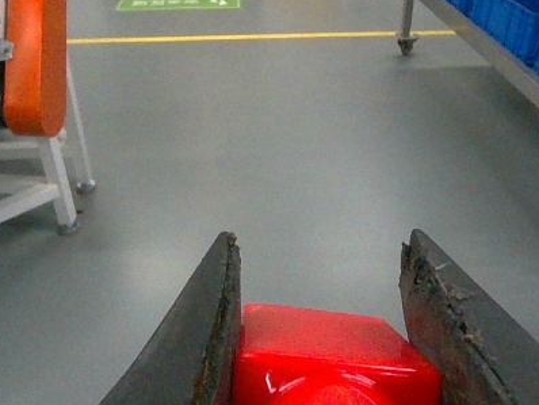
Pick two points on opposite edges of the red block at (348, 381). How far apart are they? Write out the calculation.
Actual size ~ 3.0 cm
Opposite edges: (235, 376), (440, 386)
Apparent size = sqrt((440 - 235)**2 + (386 - 376)**2) = 205 px
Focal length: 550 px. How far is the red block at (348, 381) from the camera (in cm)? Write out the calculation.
Depth = focal length * actual size / apparent size = 550 * 3.0 / 205 = 8.0 cm
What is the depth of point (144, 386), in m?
0.07
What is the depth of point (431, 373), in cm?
8.1
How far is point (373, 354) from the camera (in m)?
0.08
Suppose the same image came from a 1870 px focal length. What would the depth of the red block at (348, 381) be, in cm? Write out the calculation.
Depth = focal length * actual size / apparent size = 1870 * 3.0 / 205 = 27.4 cm
